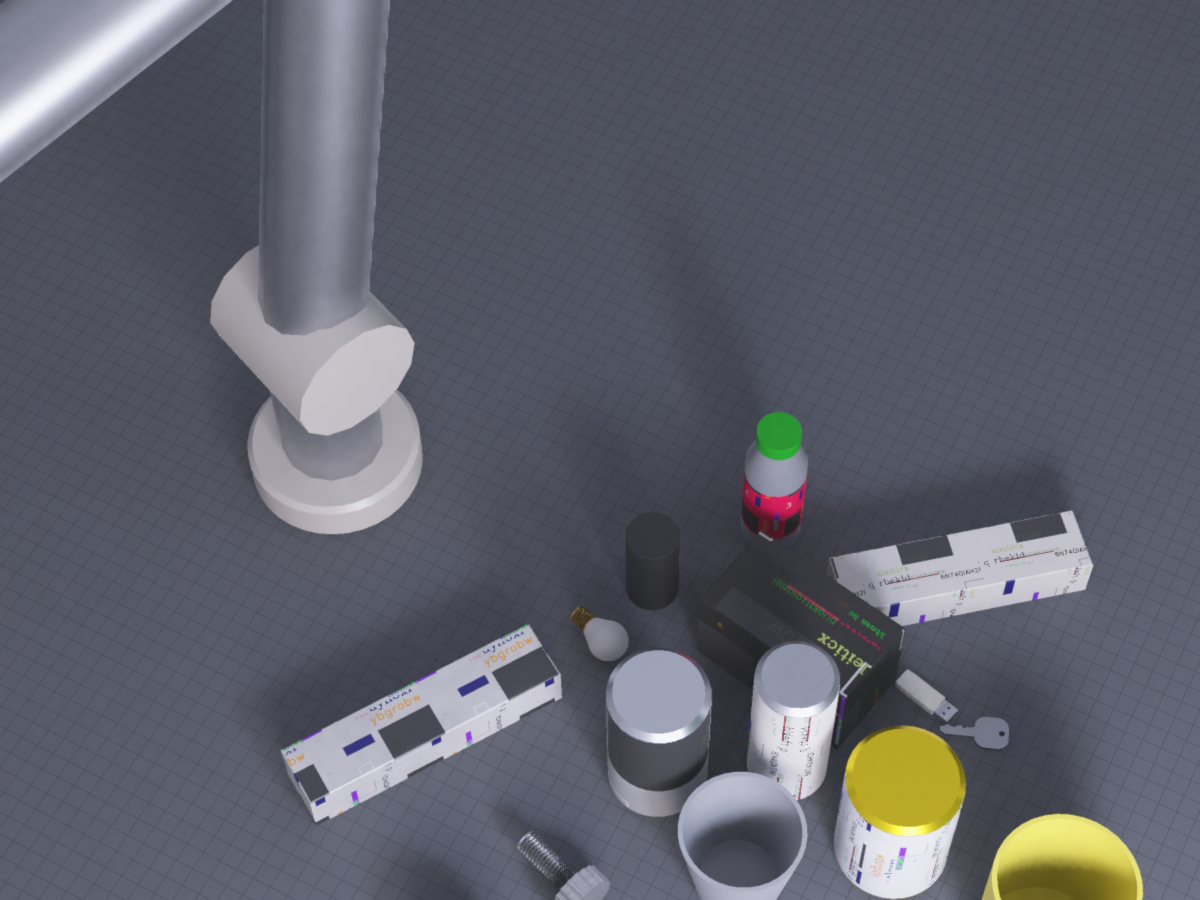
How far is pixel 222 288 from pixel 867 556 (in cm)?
47.1

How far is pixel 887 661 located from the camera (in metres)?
1.581

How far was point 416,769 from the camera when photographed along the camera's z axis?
5.239 feet

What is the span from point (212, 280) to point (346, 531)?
25.2 centimetres

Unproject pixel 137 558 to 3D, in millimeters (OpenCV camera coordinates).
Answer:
(-326, 76, 1693)

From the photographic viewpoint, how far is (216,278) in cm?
182.3

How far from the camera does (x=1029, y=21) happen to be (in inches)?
76.74

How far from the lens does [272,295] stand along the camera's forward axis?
1.529m

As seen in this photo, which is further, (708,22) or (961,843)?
(708,22)

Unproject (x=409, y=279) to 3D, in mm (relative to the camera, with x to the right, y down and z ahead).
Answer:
(-144, -129, 1820)

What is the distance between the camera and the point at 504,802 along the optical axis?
1.591m

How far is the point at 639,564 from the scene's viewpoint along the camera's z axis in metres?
1.615

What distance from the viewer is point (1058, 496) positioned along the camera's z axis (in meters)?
1.710

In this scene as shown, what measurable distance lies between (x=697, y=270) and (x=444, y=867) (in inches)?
20.14

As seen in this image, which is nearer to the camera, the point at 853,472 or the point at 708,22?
the point at 853,472

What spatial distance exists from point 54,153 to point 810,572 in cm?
71.4

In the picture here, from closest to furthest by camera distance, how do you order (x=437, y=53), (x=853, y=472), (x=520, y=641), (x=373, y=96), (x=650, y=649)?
1. (x=373, y=96)
2. (x=650, y=649)
3. (x=520, y=641)
4. (x=853, y=472)
5. (x=437, y=53)
